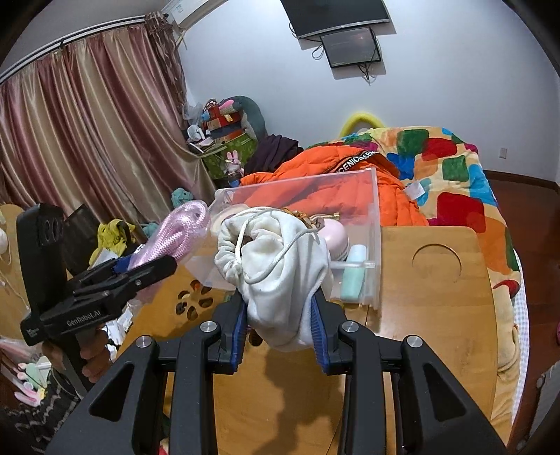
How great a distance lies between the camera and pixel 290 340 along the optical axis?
10.8 cm

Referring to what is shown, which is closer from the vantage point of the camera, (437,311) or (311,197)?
(437,311)

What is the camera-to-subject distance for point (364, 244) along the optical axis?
27.1 cm

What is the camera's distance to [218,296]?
29.2 cm

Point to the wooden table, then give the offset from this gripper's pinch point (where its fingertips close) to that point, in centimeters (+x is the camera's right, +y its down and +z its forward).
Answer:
(438,315), offset (16.8, 5.0, 3.7)

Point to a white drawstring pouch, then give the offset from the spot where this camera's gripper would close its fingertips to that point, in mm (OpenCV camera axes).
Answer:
[277,266], offset (-1, -21, -29)

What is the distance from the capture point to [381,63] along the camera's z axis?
3.511 ft

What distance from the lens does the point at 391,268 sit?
0.765 ft

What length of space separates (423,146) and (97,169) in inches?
80.40

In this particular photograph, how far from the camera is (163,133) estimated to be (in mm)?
1644

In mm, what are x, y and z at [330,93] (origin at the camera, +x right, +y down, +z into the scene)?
(436, -1104, 1425)

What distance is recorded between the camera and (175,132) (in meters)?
1.747

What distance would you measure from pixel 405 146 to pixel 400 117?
0.887m

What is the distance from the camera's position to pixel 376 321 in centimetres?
19.3

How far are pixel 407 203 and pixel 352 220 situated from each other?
0.177m

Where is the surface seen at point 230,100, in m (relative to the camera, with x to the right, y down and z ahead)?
(-0.408, -1.195, 1.676)

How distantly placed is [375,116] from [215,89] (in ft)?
5.039

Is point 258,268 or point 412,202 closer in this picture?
point 258,268

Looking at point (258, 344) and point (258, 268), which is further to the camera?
point (258, 344)
